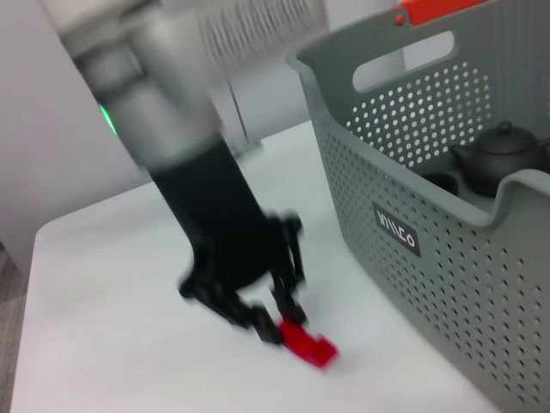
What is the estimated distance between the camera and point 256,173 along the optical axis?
0.701m

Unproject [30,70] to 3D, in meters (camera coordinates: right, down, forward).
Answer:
(-0.319, -0.179, 0.672)

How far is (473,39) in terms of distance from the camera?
0.507 meters

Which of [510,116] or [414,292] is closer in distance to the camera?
[414,292]

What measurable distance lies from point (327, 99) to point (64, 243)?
0.406 m

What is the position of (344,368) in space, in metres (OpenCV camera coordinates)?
(0.049, 0.121, 0.399)

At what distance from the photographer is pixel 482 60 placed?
0.519 meters

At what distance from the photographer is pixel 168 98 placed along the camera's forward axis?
275mm

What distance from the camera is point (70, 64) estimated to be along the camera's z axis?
26.95 inches

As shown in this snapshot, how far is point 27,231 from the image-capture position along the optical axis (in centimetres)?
77.1

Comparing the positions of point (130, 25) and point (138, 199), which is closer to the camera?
point (130, 25)

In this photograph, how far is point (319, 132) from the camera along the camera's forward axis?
440 millimetres

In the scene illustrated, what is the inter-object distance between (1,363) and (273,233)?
154.7 centimetres

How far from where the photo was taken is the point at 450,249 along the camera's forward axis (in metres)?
0.297

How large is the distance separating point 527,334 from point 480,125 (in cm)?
33.6

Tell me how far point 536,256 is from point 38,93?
651 mm

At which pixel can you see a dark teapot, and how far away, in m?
(501, 157), 0.495 m

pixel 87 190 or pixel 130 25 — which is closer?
pixel 130 25
